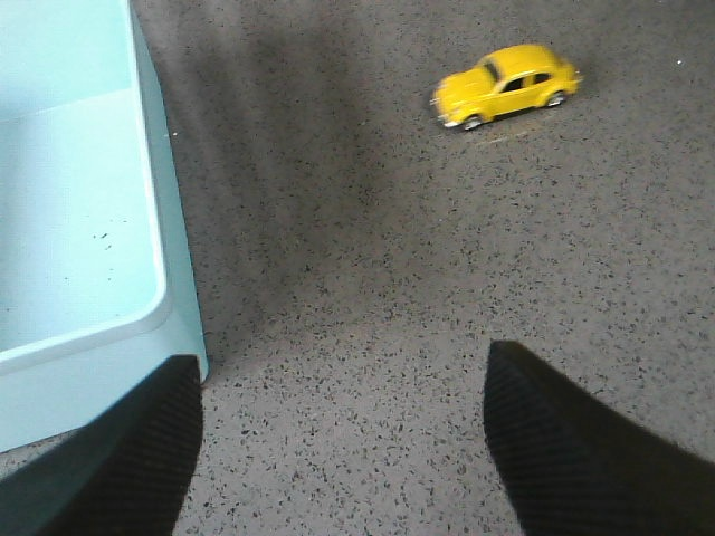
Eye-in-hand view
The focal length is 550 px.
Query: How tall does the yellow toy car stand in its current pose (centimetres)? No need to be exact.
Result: roughly 4 centimetres
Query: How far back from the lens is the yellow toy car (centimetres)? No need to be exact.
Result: roughly 40 centimetres
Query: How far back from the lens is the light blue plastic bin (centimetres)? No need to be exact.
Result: roughly 37 centimetres
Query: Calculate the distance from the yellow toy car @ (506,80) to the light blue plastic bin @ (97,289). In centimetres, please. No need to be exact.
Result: roughly 32 centimetres
